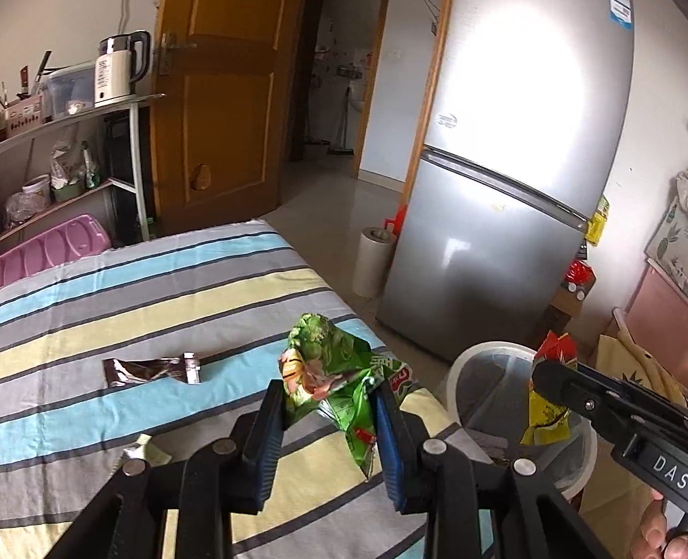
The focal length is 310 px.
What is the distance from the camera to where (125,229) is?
3.549 ft

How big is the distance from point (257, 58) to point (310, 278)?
133.3 centimetres

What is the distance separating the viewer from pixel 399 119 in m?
2.225

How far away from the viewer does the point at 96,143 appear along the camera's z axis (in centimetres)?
89.2

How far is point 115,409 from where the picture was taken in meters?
0.177

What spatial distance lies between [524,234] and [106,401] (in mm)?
841

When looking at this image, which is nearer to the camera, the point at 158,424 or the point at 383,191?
the point at 158,424

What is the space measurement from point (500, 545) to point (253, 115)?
1.590m

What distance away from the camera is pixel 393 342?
101.2 cm

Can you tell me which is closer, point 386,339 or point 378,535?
point 378,535

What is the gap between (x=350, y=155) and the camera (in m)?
3.462

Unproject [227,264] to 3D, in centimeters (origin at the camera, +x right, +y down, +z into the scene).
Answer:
(-14.5, -2.1, 36.5)

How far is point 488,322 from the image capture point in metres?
0.825

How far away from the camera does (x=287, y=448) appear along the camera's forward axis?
0.190 meters

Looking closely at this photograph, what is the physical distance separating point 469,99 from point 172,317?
757 millimetres

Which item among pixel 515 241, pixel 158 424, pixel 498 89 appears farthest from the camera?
pixel 515 241

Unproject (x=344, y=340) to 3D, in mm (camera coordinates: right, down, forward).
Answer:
(0, 27, 132)

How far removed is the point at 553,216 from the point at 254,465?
2.604ft

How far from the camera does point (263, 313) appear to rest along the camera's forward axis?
0.994ft

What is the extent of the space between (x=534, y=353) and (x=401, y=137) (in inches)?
90.56

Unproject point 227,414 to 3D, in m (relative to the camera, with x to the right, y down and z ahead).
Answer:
(-0.087, 0.100, 0.202)

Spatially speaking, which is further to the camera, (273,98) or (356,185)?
(356,185)

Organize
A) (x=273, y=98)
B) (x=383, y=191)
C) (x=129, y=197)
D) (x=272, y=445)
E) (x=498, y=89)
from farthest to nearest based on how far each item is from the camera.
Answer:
1. (x=383, y=191)
2. (x=273, y=98)
3. (x=129, y=197)
4. (x=498, y=89)
5. (x=272, y=445)
